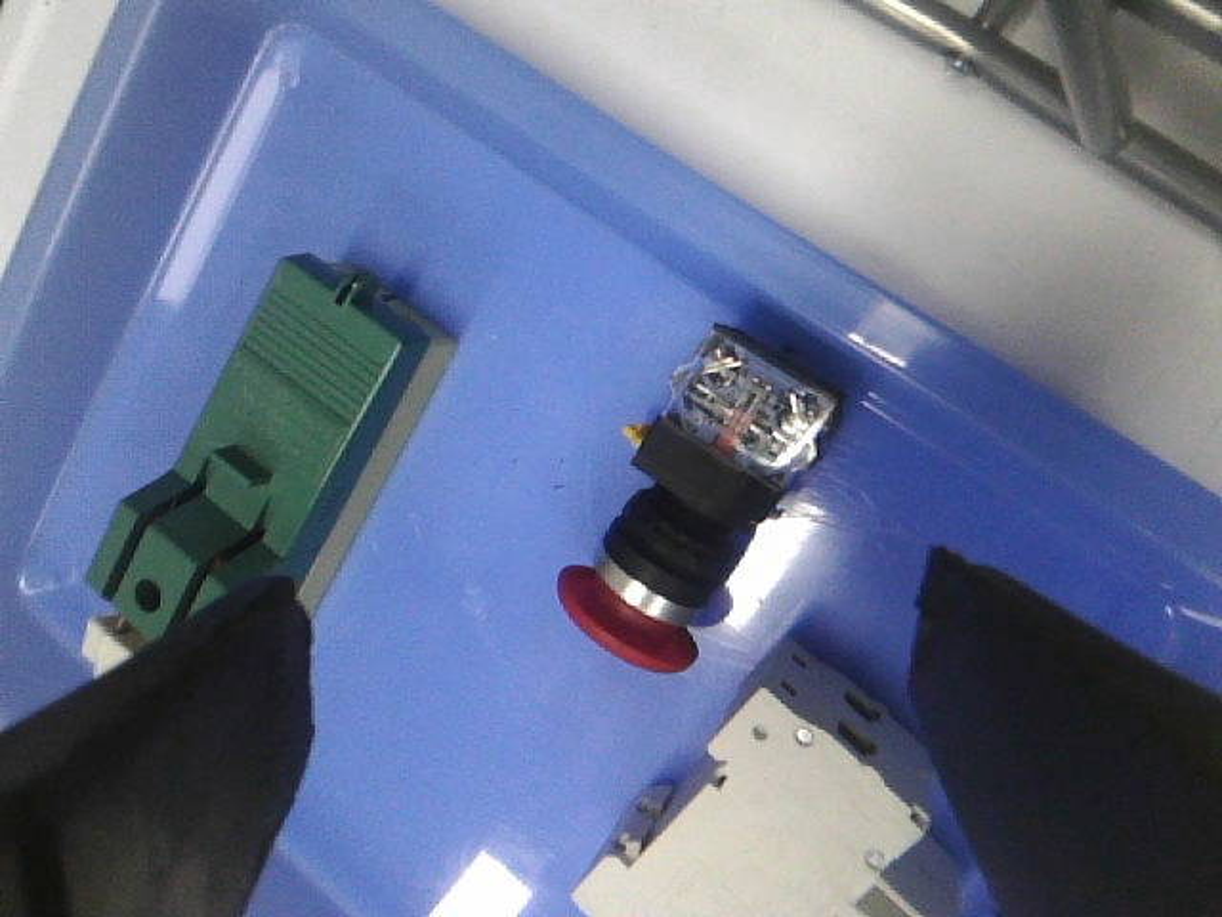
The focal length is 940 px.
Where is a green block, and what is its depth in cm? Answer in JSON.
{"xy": [329, 381], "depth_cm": 22.4}
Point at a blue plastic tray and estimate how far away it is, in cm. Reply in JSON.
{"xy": [243, 134], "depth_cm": 25.9}
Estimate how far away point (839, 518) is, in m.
0.216
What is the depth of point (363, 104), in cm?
24.7
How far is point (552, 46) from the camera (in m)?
0.230
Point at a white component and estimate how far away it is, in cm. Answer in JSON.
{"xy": [808, 822], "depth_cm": 19.1}
